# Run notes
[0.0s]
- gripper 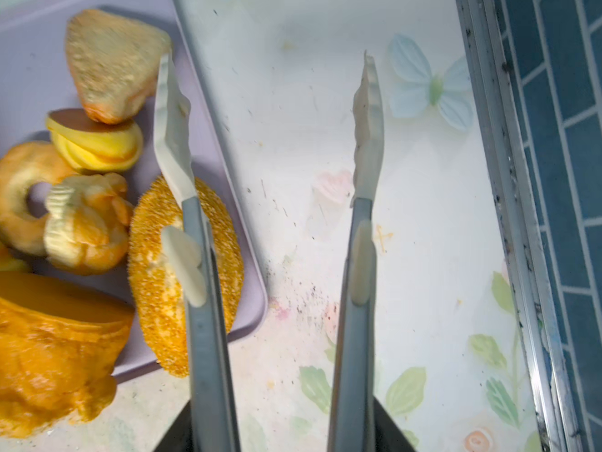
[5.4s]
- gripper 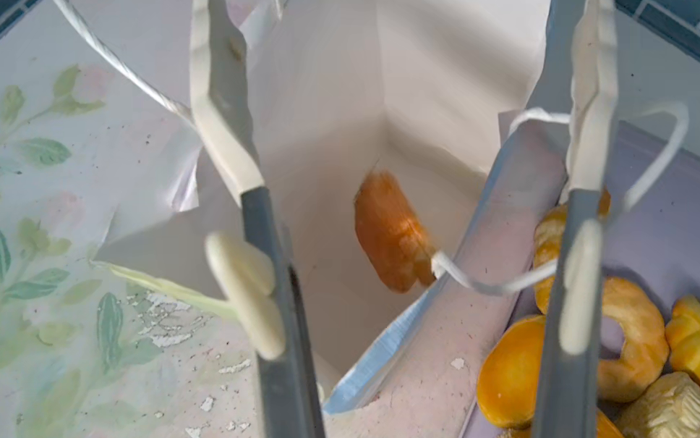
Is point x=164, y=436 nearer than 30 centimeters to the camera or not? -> no
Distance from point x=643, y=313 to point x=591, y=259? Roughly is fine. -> approximately 39 centimeters
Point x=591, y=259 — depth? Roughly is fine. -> approximately 8 centimeters
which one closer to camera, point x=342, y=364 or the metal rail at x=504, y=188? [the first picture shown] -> point x=342, y=364
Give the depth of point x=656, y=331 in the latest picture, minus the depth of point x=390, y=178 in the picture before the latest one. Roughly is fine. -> 7 centimeters
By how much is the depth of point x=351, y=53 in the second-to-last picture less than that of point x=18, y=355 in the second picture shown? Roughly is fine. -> 15 centimeters
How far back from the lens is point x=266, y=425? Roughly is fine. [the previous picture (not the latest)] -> approximately 29 centimeters
